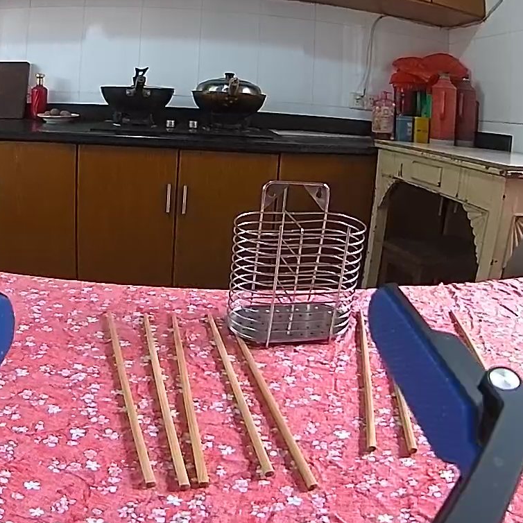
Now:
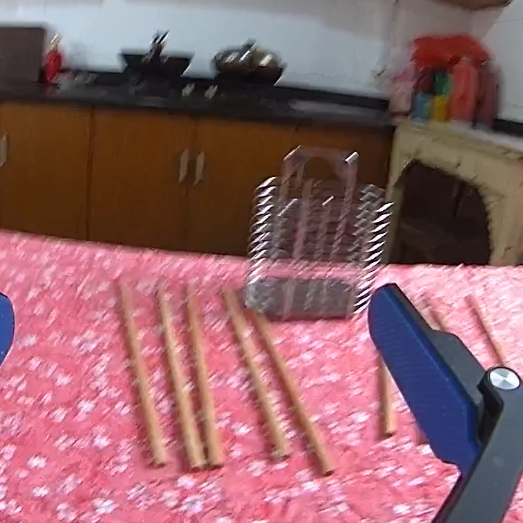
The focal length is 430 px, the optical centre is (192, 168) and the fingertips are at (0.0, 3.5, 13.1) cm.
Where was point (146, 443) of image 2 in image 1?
[135, 465]
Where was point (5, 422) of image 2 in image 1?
[1, 448]
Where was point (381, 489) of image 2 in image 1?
[364, 501]
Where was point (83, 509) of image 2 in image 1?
out of view
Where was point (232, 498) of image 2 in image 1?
[218, 514]
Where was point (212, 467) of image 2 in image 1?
[199, 486]
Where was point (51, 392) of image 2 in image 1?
[43, 420]
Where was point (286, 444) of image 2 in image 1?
[270, 462]
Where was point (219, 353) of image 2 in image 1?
[204, 379]
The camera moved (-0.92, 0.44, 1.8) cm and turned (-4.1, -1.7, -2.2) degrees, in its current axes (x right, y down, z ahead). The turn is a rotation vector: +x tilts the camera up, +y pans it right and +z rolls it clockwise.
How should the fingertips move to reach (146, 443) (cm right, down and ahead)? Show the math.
Same point in image 1: (135, 465)
Lens distortion: too large to triangulate
Depth ≈ 24.2 cm
Right of the camera ≈ -3.1 cm
Down from the camera ≈ 18.2 cm
Offset = (right, down, depth) − fingertips = (-3.1, 18.2, 24.2) − (0.0, 3.5, 13.1) = (-3.1, 14.7, 11.1) cm
If I closed now, would that point be between the fingertips? no
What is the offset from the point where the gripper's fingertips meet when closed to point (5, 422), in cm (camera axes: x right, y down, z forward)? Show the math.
Same point in image 1: (1, 448)
Lens distortion: too large to triangulate
Depth ≈ 23.6 cm
Right of the camera ≈ -12.9 cm
Down from the camera ≈ 17.4 cm
Offset = (right, down, depth) − fingertips = (-12.9, 17.4, 23.6) − (0.0, 3.5, 13.1) = (-12.9, 13.9, 10.5) cm
If I closed now, would that point be between the fingertips? no
